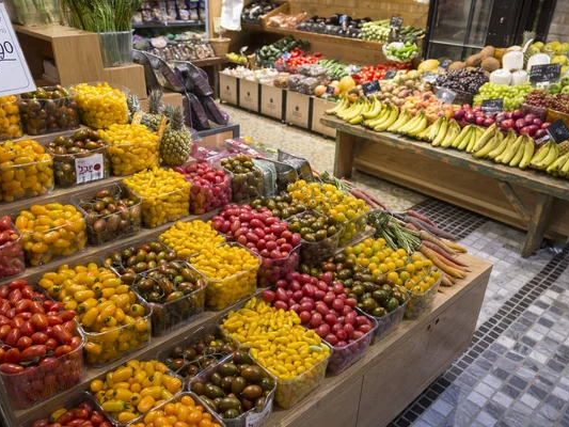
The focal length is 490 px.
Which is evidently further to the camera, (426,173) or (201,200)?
(426,173)

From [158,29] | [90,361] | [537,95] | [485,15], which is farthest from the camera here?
[158,29]

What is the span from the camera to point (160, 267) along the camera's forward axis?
209 centimetres

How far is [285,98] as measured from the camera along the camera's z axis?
23.2 feet

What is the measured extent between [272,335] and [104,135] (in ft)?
4.61

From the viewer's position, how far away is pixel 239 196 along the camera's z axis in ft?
9.17

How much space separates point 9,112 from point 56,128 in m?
0.24

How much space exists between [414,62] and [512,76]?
1700mm

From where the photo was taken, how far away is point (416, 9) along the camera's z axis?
6729 millimetres

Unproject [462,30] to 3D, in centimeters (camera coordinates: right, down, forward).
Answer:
(228, -234, 617)

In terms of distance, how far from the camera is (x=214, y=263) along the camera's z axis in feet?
7.06

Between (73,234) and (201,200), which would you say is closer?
(73,234)

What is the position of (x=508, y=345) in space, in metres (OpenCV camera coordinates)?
(1.45, 0.85, 3.11)

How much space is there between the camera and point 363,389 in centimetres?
214

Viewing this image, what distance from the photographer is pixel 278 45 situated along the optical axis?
27.3ft

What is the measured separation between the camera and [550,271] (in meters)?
3.92

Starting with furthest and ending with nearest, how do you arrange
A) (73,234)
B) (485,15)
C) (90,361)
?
(485,15) → (73,234) → (90,361)

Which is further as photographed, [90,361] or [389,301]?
[389,301]

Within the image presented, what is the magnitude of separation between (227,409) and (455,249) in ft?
5.87

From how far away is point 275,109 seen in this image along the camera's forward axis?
7.31 meters

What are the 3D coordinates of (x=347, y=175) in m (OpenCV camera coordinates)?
(0.73, -0.44, 5.61)

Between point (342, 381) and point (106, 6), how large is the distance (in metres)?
2.66

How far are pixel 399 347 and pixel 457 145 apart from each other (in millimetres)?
2814
